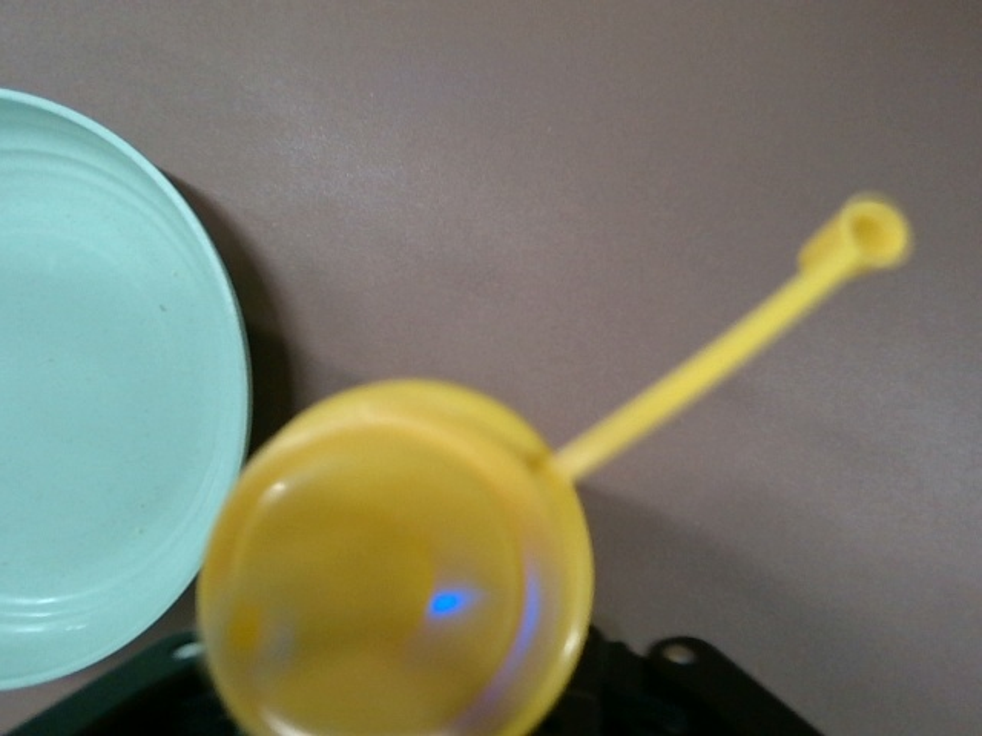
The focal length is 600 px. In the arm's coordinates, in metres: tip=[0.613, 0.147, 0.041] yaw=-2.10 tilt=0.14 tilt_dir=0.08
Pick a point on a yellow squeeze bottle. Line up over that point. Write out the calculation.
Yellow squeeze bottle: pixel (396, 578)
Going straight down, the gripper lands at: (473, 541)
Offset right in the picture ≈ 0.000 m
Offset up in the picture ≈ 0.024 m, after correcting for the viewing angle (in raw pixels, the point is below the landing spot)
Picture right, in the arm's axes = (cos(yaw), sin(yaw)) = (cos(-2.10), sin(-2.10)) = (-0.505, -0.863)
Picture up, in the arm's axes = (-sin(yaw), cos(yaw)) = (0.863, -0.505)
Move = offset right · picture right + offset up · picture up = 0.000 · (-0.505, -0.863) + 0.024 · (0.863, -0.505) = (0.021, -0.012) m
Target = tip + move = (0.613, 0.147) + (0.021, -0.012) = (0.634, 0.135) m
Length of the move = √(0.021² + (-0.012)²) = 0.024 m
Lined up before the move (within 0.02 m)? 0.024 ≥ 0.02, so no
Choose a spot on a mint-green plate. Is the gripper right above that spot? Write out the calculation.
Mint-green plate: pixel (125, 364)
Going straight down, the gripper lands at: (473, 541)
Offset right in the picture ≈ -0.125 m
Offset up in the picture ≈ 0.063 m
Picture right, in the arm's axes = (cos(yaw), sin(yaw)) = (cos(-2.10), sin(-2.10)) = (-0.505, -0.863)
Picture up, in the arm's axes = (-sin(yaw), cos(yaw)) = (0.863, -0.505)
Move = offset right · picture right + offset up · picture up = -0.125 · (-0.505, -0.863) + 0.063 · (0.863, -0.505) = (0.117, 0.076) m
Target = tip + move = (0.613, 0.147) + (0.117, 0.076) = (0.730, 0.223) m
Length of the move = √(0.117² + 0.076²) = 0.140 m
Lined up (within 0.02 m)? 0.140 ≥ 0.02, so no
